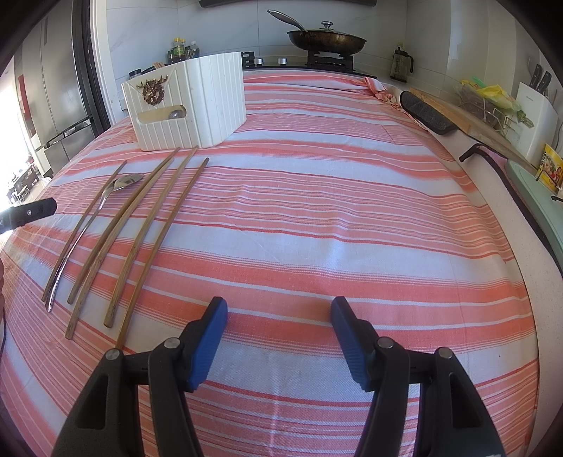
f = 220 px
Taking the spot at (325, 406) as the reference, how far behind it is the spot at (266, 124) in depth?
Options: 20.7 centimeters | 41.8 centimeters
Answer:
20.7 centimeters
Any idea how far the spot at (325, 406) is from the spot at (197, 120)?
Options: 29.5 centimeters | 14.7 centimeters
Answer:
29.5 centimeters
How much more remote from the camera is the spot at (324, 342) than the spot at (125, 381)?
Options: 19.0 centimeters | 5.6 centimeters | 3.0 centimeters | 10.3 centimeters
Answer:
5.6 centimeters
Is the gap between the camera and the spot at (458, 287) smaller than 7 centimeters?
Options: Yes | No
Answer:
No
What is the true 3D distance from the spot at (207, 197) to the spot at (324, 342)?
Options: 23.4 centimeters | 10.0 centimeters | 6.5 centimeters | 15.3 centimeters
Answer:
15.3 centimeters
I'd like the distance from the camera to the spot at (197, 120).
Options: 10.6 centimeters | 22.0 centimeters
Answer:
22.0 centimeters
